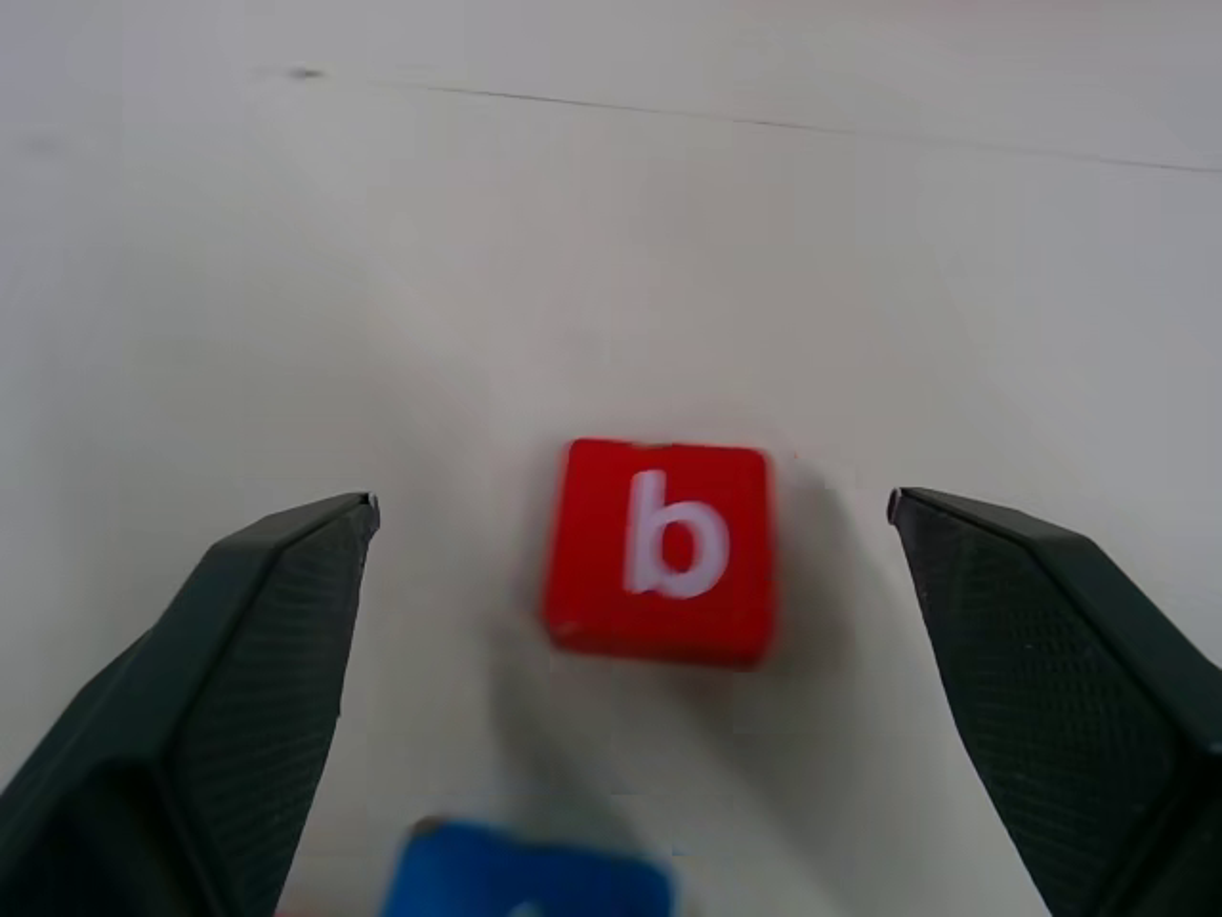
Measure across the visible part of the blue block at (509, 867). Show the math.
Actual size ≈ 3.3 cm
Endpoints: (394, 867), (663, 867)
Size in the image = 663 - 394 = 269 px
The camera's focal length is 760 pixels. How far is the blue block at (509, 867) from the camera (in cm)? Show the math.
Depth = focal length · actual size / size in the image = 760 · 3.3 / 269 = 9.3 cm
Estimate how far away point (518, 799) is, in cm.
10.0
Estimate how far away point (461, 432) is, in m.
0.123
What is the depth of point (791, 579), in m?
0.114
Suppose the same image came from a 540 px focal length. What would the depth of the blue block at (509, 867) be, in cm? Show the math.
Depth = focal length · actual size / size in the image = 540 · 3.3 / 269 = 6.6 cm
